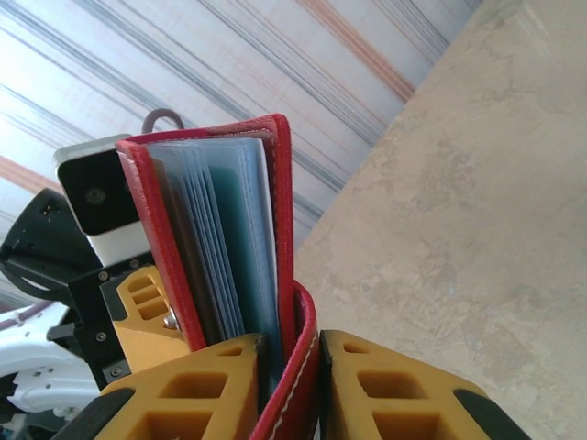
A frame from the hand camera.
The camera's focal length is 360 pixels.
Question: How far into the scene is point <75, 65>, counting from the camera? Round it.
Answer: 0.56 m

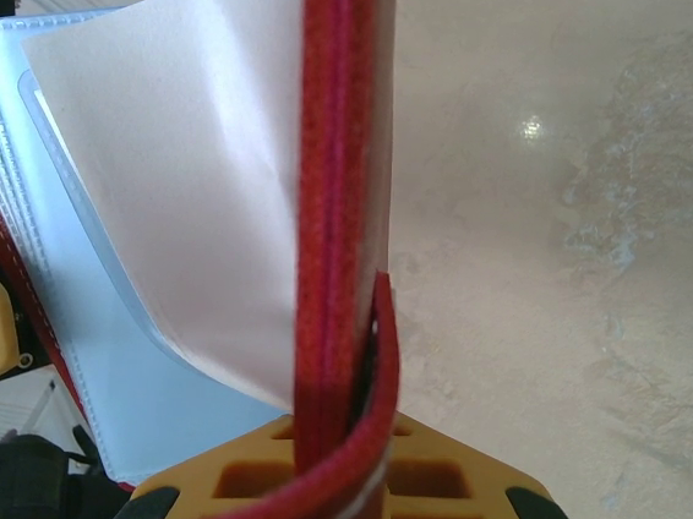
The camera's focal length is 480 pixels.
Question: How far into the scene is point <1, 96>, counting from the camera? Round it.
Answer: 0.08 m

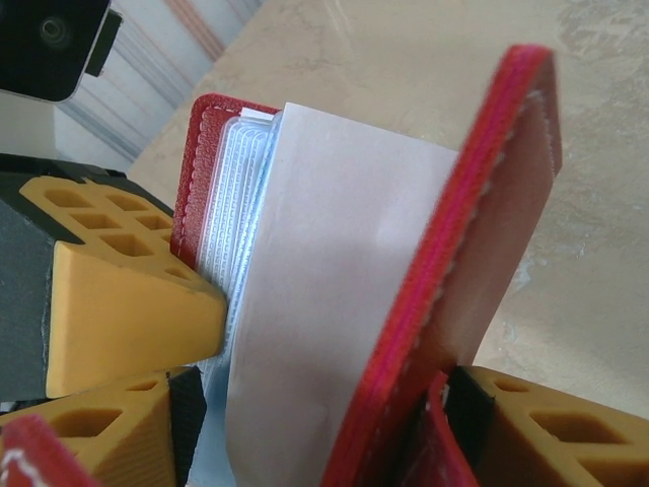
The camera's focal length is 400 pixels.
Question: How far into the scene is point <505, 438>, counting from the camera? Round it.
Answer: 0.07 m

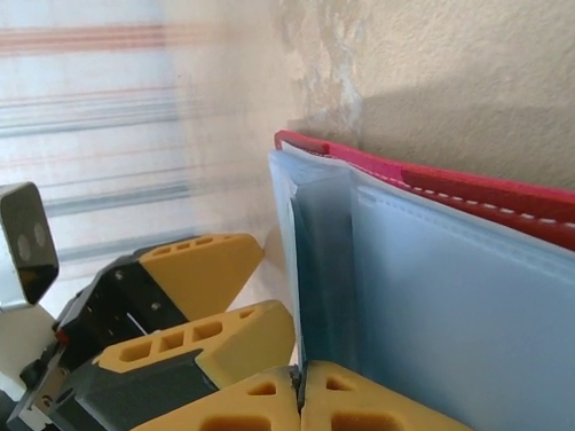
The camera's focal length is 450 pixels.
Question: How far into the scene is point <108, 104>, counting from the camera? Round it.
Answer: 0.65 m

